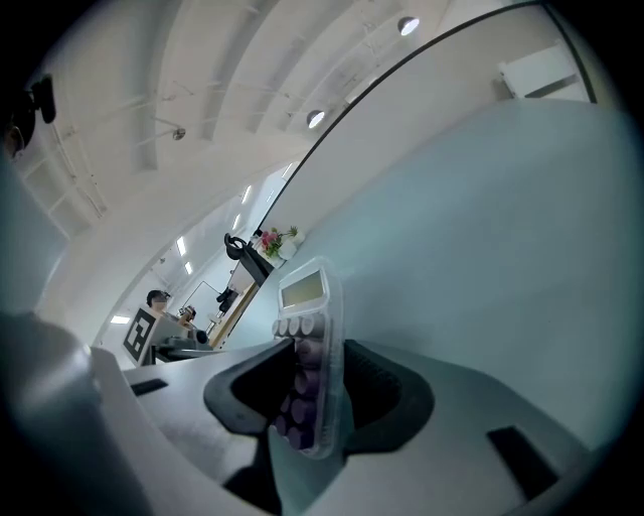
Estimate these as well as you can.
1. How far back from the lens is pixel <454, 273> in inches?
4.2
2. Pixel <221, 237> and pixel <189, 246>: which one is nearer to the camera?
pixel <189, 246>
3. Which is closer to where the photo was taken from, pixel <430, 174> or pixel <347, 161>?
pixel <430, 174>
